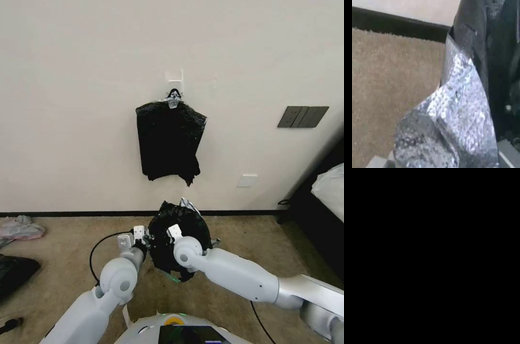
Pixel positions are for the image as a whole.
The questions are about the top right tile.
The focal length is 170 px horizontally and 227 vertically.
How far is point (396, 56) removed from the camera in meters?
0.512

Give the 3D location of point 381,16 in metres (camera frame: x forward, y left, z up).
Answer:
(0.490, 0.155, 0.143)

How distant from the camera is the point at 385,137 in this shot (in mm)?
418

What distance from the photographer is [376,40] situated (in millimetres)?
509

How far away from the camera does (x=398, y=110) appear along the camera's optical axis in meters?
0.453

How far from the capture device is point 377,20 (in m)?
0.496

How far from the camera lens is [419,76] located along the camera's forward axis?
513mm

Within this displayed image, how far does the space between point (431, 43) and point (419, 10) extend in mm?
99

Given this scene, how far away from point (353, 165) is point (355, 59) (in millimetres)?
207

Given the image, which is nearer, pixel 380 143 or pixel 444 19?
pixel 380 143

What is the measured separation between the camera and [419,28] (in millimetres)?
537

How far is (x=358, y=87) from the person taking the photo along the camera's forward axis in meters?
0.442

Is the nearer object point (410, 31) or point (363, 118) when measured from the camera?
point (363, 118)

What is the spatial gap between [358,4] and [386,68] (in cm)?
14.7

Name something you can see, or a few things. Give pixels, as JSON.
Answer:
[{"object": "trash bag", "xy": [457, 131]}]

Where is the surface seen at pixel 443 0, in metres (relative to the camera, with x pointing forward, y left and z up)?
(0.486, -0.020, 0.175)

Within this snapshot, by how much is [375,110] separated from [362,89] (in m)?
0.055
